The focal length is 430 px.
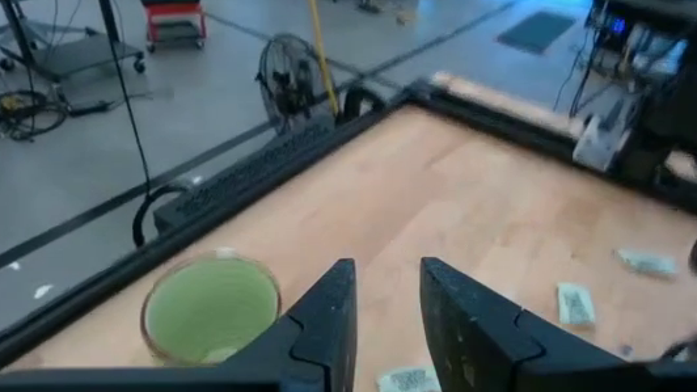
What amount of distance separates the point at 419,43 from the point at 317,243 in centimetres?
353.9

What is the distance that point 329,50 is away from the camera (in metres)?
3.368

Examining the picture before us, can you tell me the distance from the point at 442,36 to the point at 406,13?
62.9 centimetres

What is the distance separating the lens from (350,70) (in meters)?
3.110

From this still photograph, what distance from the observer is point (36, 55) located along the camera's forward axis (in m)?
2.467

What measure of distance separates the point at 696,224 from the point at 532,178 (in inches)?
8.42

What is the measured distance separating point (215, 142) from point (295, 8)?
2.437 metres

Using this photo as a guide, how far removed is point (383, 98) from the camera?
0.716 meters

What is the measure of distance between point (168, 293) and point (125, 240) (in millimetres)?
1515

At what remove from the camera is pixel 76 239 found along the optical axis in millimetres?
1587

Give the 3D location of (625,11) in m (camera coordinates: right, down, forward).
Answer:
(0.686, -0.458, 1.046)

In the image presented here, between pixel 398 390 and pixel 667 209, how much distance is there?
0.490 metres

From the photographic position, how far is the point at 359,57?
3.326 meters

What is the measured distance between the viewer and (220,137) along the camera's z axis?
7.319 ft

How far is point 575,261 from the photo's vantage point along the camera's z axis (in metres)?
0.489

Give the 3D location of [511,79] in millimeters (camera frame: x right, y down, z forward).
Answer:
(1239, -886, 3223)

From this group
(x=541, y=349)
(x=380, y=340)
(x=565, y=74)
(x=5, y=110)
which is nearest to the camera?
(x=541, y=349)

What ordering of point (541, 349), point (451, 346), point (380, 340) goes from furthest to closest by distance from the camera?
point (380, 340)
point (451, 346)
point (541, 349)

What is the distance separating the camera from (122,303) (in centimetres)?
38.7

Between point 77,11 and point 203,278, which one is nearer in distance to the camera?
point 203,278

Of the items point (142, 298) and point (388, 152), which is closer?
point (142, 298)

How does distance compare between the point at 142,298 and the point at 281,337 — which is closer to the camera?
the point at 281,337

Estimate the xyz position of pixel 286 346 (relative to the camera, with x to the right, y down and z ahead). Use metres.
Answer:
(-0.009, 0.022, 0.062)
